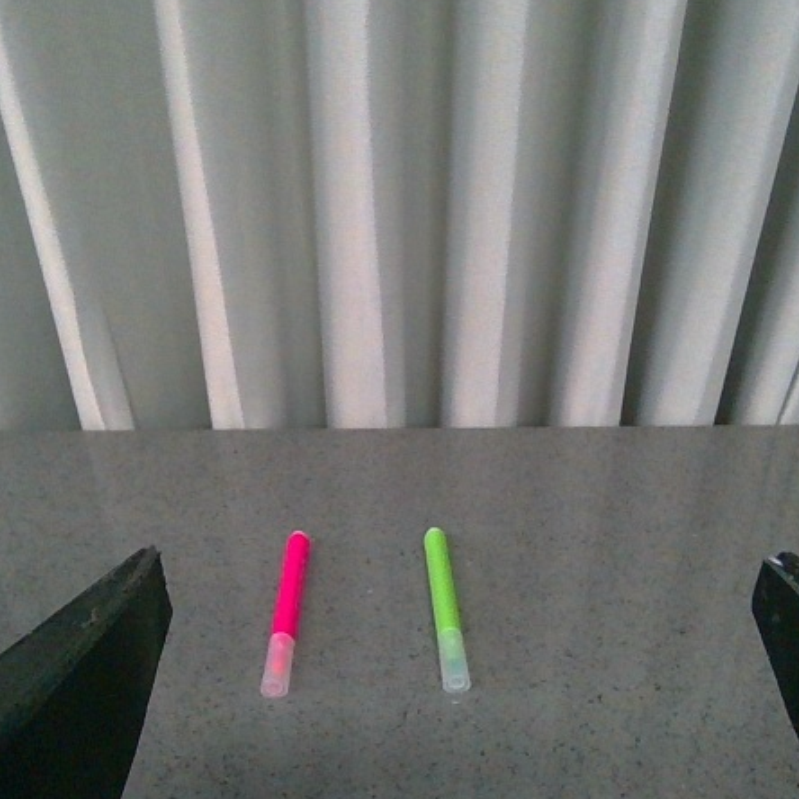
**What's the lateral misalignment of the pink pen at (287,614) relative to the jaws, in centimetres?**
Left: 7 cm

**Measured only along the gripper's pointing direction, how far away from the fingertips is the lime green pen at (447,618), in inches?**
10 in

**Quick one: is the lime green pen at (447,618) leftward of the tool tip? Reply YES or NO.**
NO

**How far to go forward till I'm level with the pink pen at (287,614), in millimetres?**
250 mm

